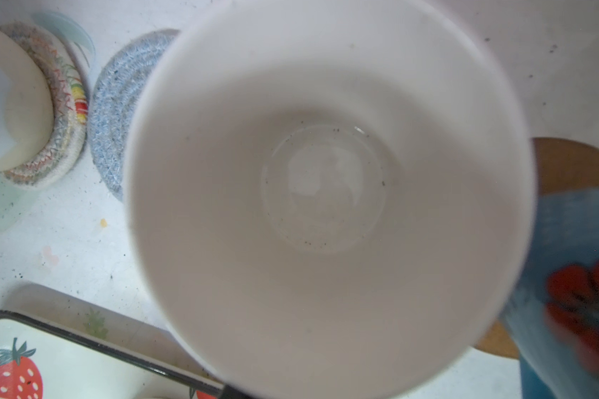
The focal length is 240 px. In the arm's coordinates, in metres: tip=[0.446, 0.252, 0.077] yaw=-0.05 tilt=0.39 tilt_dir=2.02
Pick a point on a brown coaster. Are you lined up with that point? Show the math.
Brown coaster: pixel (574, 167)
Spot straight below the gripper: (311, 275)
Offset right in the image ≈ 0.127 m
Offset up in the image ≈ 0.064 m
Image right, in the arm's axes = (cos(yaw), sin(yaw)) = (cos(-0.05), sin(-0.05)) = (0.999, -0.050)
Image up, in the arm's axes = (-sin(yaw), cos(yaw)) = (0.050, 0.999)
Move = offset right × image right + offset up × image up = 0.127 × (0.999, -0.050) + 0.064 × (0.050, 0.999) = (0.130, 0.058) m
New position = tip + move = (0.446, 0.252) + (0.130, 0.058) = (0.576, 0.310) m
Length of the move = √(0.130² + 0.058²) = 0.142 m
Lined up (within 0.02 m)? 0.142 ≥ 0.02, so no
